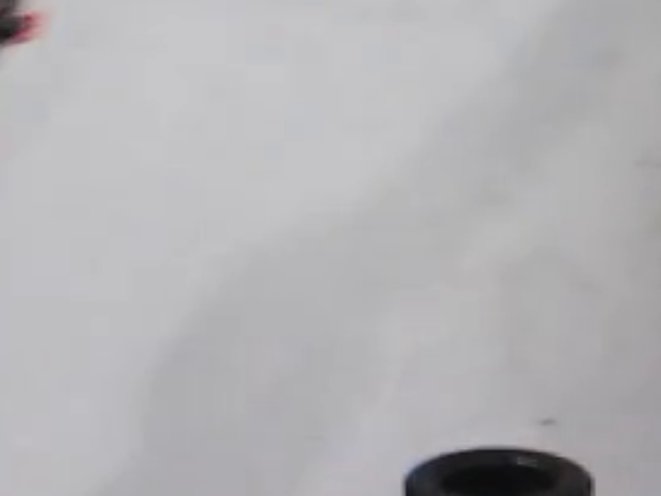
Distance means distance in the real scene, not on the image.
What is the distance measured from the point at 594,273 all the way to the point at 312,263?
5.92 inches

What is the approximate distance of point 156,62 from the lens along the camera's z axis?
67.3 cm

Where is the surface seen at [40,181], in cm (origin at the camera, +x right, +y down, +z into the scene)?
(-16.5, -3.8, 71.6)

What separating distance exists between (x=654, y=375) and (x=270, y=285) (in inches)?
8.18

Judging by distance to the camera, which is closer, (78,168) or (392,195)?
(392,195)

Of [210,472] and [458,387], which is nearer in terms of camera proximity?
[458,387]

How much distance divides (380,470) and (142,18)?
0.337 m

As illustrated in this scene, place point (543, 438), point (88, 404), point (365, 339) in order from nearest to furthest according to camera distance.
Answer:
point (543, 438) → point (365, 339) → point (88, 404)

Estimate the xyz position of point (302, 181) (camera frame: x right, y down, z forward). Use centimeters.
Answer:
(-1.3, -3.1, 55.8)

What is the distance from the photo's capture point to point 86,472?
1.977 feet

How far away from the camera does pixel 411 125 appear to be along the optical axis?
0.519 m

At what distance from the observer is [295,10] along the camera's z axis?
60.1 cm

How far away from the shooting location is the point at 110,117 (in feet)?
2.251

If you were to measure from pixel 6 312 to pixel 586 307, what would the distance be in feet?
1.255

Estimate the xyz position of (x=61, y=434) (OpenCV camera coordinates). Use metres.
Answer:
(-0.133, 0.093, 0.625)

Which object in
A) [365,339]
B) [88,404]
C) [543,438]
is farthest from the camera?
[88,404]

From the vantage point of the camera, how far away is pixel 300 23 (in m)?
0.595

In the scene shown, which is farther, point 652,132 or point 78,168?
point 78,168

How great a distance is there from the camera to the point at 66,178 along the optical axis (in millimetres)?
698

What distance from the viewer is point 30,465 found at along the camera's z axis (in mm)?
636

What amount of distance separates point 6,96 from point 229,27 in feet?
0.671

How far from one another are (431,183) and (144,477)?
19.8 centimetres

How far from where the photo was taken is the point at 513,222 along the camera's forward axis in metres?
0.462
